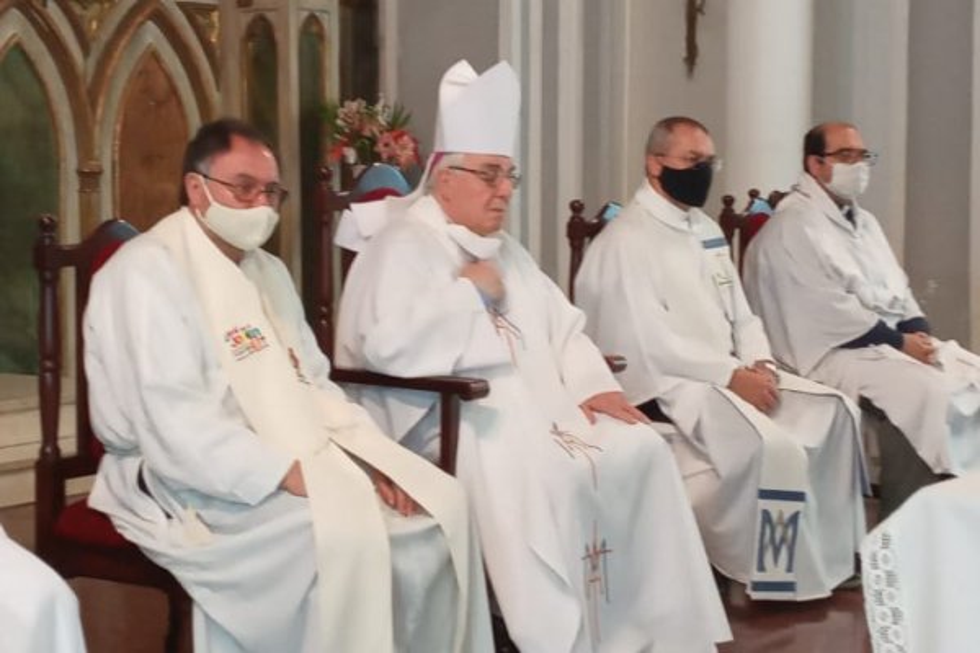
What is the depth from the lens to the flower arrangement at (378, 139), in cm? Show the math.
Edges: (328, 143), (418, 143)
Real size across the view ~ 36.6 cm
Apparent size = 418 - 328 = 90 px
Focal length ~ 2460 px
Depth = focal length * real size / apparent size = 2460 * 36.6 / 90 = 1000.4 cm
